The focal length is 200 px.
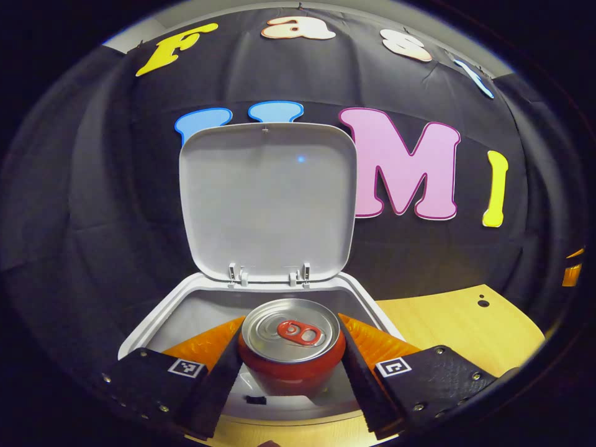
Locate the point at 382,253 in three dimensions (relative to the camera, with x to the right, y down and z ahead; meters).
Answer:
(0.233, 0.093, 0.509)

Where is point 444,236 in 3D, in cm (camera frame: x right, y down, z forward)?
(43.7, 4.1, 47.3)

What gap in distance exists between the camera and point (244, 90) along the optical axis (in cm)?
38.8

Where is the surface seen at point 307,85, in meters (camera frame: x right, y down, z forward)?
(0.028, -0.397, 0.391)

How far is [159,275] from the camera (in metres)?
0.547

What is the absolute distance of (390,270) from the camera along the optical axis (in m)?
0.529

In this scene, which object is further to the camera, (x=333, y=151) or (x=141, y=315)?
(x=141, y=315)

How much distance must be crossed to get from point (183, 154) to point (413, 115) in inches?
21.12

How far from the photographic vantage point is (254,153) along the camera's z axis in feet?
0.630

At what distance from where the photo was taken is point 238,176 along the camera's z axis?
0.199 meters

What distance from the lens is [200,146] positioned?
0.593ft

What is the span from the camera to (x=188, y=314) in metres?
0.194

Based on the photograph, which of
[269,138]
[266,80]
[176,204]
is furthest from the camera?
[176,204]

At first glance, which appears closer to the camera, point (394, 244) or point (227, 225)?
point (227, 225)

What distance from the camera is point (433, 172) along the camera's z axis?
1.366 feet

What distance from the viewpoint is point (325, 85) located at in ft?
1.280

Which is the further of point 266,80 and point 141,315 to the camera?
point 141,315

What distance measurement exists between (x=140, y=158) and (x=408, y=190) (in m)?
0.754

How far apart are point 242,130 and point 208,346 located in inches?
8.46

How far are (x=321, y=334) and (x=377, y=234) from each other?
1.432ft

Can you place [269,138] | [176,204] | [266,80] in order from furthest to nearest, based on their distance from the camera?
[176,204] → [266,80] → [269,138]

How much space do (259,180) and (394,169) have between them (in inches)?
14.62

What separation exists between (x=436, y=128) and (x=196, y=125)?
2.070 ft
